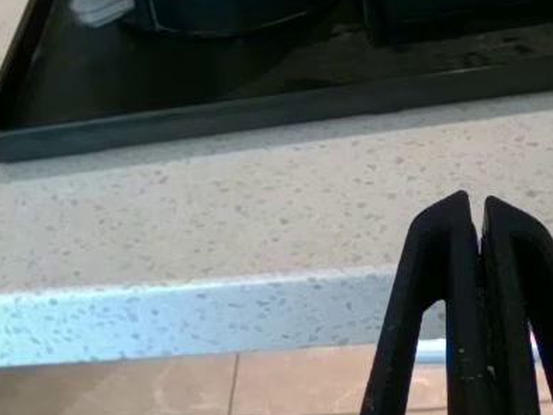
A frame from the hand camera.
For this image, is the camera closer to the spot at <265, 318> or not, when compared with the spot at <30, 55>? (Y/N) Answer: Y
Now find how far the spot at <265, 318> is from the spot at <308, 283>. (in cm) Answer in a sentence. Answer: The spot at <308, 283> and the spot at <265, 318> are 2.6 cm apart.
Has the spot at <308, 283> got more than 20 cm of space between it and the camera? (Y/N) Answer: Y
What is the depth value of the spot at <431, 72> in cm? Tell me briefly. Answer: The depth at the spot at <431, 72> is 42.9 cm.
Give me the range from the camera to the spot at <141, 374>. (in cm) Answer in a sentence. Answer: The spot at <141, 374> appears at a camera distance of 152.2 cm.
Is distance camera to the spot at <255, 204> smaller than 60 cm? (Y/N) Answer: Y
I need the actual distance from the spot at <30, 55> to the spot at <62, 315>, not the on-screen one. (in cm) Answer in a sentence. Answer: The 3D distance between the spot at <30, 55> and the spot at <62, 315> comes to 17.7 cm.
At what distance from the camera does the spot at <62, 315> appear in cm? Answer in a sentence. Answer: The image puts the spot at <62, 315> at a depth of 37.0 cm.
